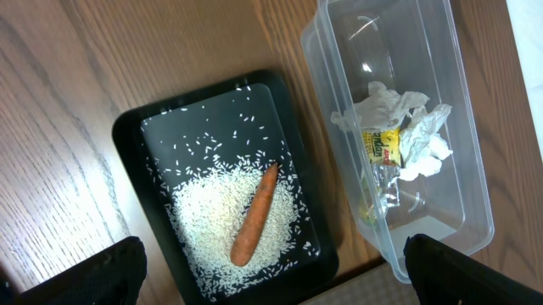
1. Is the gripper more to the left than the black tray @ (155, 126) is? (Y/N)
N.
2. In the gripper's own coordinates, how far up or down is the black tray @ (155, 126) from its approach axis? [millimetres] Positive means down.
40
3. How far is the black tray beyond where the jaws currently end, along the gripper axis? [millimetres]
227
